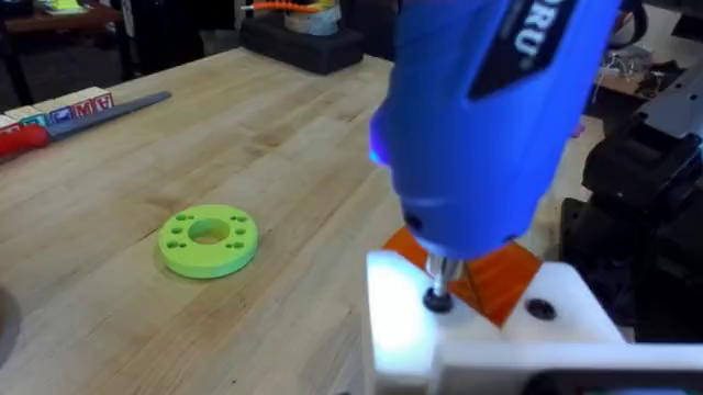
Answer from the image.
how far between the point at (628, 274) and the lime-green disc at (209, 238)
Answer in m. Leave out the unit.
0.423
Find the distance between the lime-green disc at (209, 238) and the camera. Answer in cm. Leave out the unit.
39.5
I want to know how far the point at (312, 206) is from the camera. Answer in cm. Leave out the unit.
46.5
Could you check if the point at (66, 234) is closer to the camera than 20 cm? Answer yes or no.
no
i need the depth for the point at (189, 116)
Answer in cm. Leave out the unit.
60.3
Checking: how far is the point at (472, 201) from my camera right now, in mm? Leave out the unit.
89
